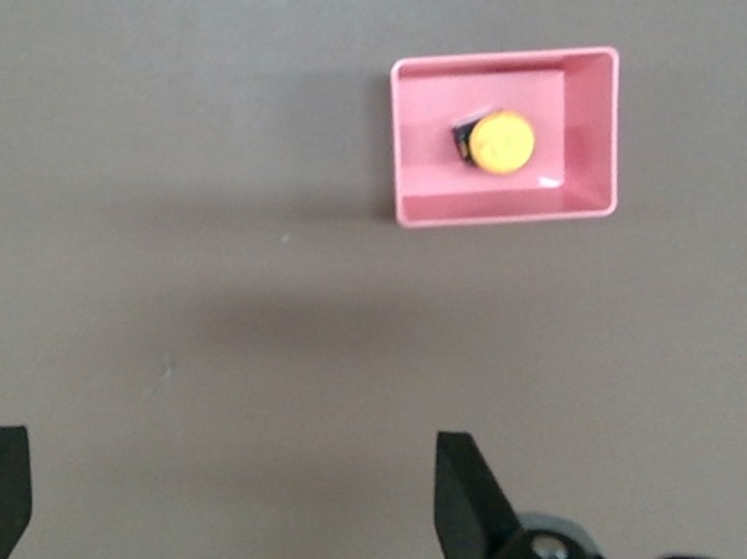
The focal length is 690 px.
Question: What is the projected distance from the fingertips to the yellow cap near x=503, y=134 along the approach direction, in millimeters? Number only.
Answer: 276

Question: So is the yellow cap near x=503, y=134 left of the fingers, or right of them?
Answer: right

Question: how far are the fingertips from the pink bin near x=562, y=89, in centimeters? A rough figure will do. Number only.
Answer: 43

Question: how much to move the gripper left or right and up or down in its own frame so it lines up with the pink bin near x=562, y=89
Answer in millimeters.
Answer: right 219, then up 99

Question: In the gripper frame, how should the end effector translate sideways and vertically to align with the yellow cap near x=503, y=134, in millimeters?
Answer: right 151, then up 68

